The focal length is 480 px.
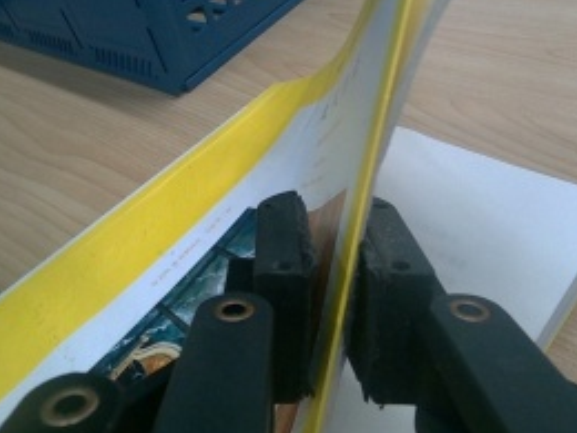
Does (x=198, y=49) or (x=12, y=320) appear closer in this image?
(x=12, y=320)

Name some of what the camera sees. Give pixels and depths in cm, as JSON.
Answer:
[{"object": "white pages", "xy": [498, 216], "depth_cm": 15.2}]

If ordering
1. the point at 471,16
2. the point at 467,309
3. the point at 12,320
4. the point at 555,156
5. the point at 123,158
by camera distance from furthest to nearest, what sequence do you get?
the point at 471,16 > the point at 123,158 > the point at 555,156 > the point at 12,320 > the point at 467,309

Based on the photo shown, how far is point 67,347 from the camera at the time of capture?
0.150 meters

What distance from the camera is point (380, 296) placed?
0.073 metres

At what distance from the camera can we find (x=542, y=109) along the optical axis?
197 mm

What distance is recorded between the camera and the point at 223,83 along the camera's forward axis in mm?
260

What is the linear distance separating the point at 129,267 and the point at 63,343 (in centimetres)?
3.3

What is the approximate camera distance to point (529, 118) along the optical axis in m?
0.195

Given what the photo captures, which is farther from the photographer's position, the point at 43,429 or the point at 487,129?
the point at 487,129

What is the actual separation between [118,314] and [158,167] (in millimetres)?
84

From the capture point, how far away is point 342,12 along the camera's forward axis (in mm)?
287

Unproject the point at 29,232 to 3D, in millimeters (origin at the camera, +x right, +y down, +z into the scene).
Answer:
(-114, 7, 210)

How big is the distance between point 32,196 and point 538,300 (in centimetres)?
21.5

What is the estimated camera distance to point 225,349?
2.43 inches

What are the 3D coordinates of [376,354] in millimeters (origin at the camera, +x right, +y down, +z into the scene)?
(13, 21, 75)

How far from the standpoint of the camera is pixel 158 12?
0.746 ft

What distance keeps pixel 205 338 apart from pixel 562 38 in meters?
0.237
